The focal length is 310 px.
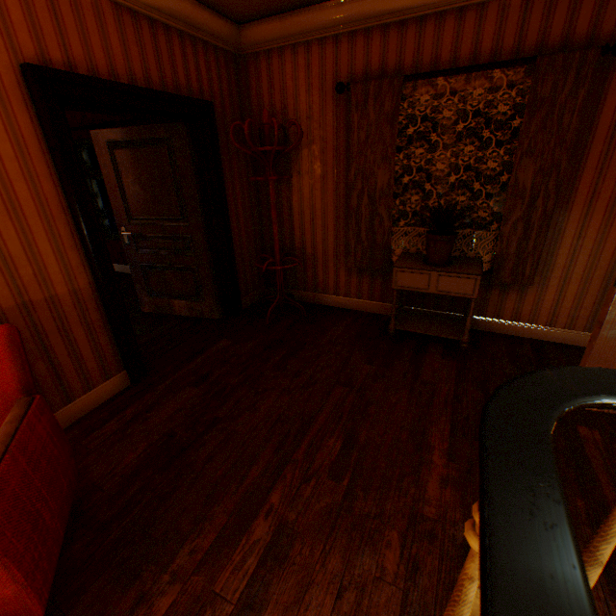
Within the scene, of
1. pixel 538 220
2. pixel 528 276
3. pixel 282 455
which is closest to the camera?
pixel 282 455

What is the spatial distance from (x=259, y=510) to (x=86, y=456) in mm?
1355

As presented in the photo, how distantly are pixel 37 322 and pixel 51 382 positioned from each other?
0.48m

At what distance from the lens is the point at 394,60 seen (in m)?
2.94

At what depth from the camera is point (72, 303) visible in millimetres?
2361

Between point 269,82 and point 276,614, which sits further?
point 269,82

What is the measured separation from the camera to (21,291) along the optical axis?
2.07 metres

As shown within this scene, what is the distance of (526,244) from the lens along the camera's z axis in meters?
2.98

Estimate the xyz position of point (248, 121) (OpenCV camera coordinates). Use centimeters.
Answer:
(-58, -181, 299)

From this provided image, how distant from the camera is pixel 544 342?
10.8 feet

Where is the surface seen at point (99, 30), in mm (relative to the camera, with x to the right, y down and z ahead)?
(-1518, -2023, 2244)

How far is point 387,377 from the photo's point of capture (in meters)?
2.86

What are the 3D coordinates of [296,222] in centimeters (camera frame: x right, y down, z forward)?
(-15, -112, 407)

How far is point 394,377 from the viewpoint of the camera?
9.36 feet

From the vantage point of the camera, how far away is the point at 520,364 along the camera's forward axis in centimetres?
297

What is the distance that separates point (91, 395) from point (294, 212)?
2943 mm

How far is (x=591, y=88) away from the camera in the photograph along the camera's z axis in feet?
8.09

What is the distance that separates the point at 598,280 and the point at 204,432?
3.80 metres

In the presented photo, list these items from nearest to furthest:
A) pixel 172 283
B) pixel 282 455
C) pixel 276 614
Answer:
1. pixel 276 614
2. pixel 282 455
3. pixel 172 283

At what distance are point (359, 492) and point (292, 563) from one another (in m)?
0.54

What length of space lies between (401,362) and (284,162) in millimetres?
2751

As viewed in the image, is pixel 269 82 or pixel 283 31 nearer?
pixel 283 31
